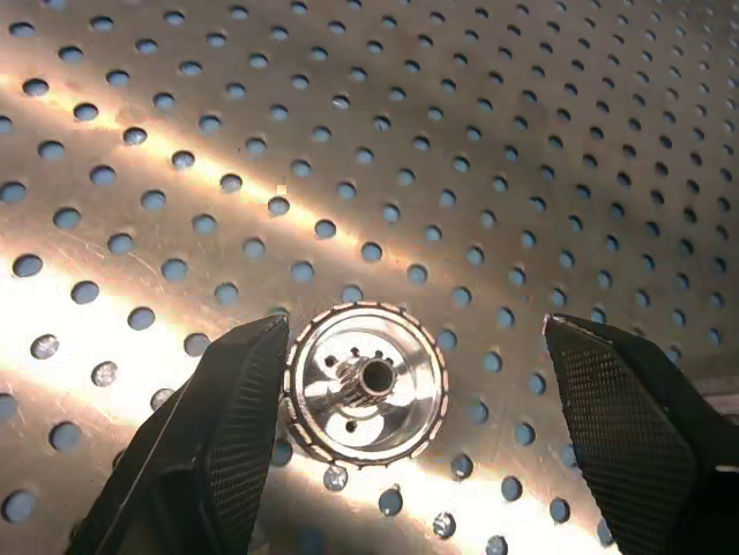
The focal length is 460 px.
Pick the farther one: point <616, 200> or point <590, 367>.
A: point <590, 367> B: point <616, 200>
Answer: B
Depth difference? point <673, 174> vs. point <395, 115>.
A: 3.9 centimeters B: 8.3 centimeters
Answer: A
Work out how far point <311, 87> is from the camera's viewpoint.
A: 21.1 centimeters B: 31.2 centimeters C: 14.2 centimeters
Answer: A
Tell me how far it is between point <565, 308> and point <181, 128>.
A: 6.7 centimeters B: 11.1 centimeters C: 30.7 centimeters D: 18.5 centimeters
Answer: D
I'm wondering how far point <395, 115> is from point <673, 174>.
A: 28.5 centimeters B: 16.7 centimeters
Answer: B
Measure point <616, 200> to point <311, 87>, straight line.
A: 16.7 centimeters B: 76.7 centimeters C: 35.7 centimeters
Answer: A
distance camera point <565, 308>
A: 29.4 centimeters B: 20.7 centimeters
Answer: B
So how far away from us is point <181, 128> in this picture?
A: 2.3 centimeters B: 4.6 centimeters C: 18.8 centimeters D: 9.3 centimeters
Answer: C
